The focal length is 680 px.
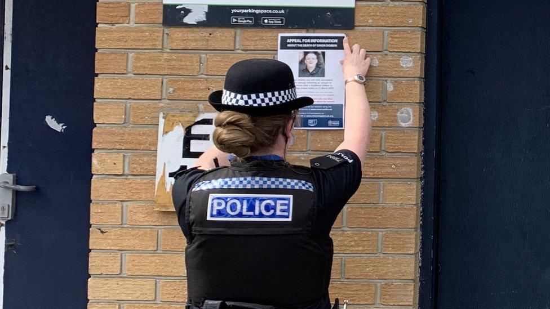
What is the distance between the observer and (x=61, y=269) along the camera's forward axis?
3459mm

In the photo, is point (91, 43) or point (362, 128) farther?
point (91, 43)

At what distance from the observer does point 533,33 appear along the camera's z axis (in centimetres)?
315

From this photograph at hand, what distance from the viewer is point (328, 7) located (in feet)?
9.61

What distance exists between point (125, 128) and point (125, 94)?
147 mm

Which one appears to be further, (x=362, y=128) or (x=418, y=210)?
(x=418, y=210)

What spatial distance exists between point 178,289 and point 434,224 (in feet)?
3.98

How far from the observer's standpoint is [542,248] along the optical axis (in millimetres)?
3143

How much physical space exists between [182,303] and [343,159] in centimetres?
116

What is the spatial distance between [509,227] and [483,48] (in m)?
0.85

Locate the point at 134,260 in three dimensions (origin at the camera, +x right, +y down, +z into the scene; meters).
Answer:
(-0.62, 0.47, 2.98)

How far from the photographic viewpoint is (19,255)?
3.46 m

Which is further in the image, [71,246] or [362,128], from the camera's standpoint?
[71,246]

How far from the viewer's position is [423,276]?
119 inches

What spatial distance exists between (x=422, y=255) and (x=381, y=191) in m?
0.37

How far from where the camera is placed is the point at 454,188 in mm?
3176

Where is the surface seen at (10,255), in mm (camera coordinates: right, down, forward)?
(-1350, 519, 3457)

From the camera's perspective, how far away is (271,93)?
2.16 metres

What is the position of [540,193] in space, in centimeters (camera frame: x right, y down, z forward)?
(123, 18, 314)

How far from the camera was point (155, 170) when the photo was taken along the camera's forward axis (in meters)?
2.98

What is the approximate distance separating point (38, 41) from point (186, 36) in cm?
94
